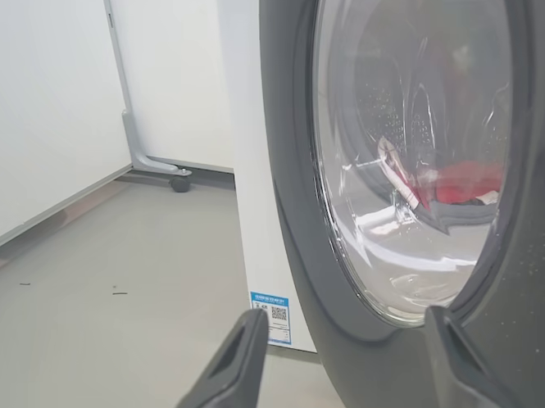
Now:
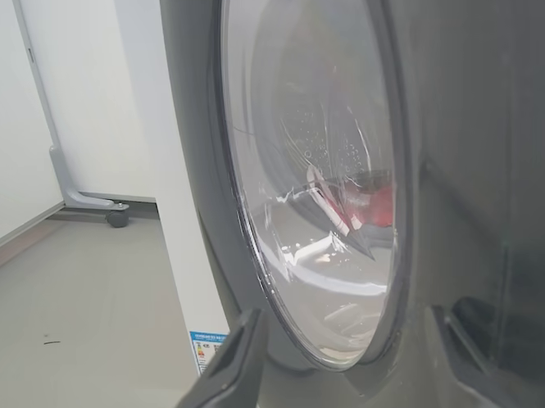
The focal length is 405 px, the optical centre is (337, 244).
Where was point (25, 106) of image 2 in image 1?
[103, 70]
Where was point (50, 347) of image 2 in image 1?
[119, 297]
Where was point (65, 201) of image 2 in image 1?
[133, 163]
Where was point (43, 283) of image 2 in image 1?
[112, 238]
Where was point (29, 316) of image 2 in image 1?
[100, 268]
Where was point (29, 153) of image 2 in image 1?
[103, 116]
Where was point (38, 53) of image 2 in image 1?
[117, 20]
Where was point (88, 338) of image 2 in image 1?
[153, 292]
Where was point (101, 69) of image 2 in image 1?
[174, 37]
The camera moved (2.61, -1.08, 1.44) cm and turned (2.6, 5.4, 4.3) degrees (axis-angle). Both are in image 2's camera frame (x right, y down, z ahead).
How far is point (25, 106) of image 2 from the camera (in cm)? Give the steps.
Same point in image 1: (103, 70)
Lens distortion: too large to triangulate
Depth by eye: about 74.1 cm
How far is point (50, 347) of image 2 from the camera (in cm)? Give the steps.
Same point in image 1: (119, 297)
Lens distortion: too large to triangulate
Depth by eye: about 59.1 cm
